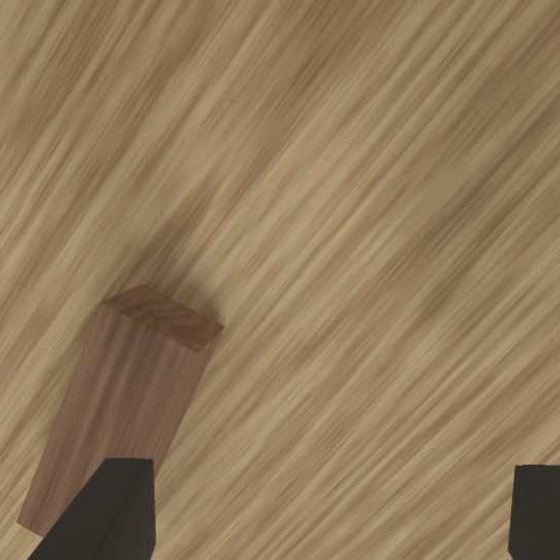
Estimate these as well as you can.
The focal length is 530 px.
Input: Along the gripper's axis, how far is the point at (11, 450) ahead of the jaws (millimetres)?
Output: 73 mm along the approach axis.
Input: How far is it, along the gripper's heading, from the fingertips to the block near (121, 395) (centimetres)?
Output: About 3.8 cm, forward only.
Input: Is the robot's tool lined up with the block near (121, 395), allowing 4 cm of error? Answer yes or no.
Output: no
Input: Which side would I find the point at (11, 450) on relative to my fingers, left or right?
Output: I'd say left.
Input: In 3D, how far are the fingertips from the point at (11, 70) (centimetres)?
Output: About 15.0 cm straight-line.
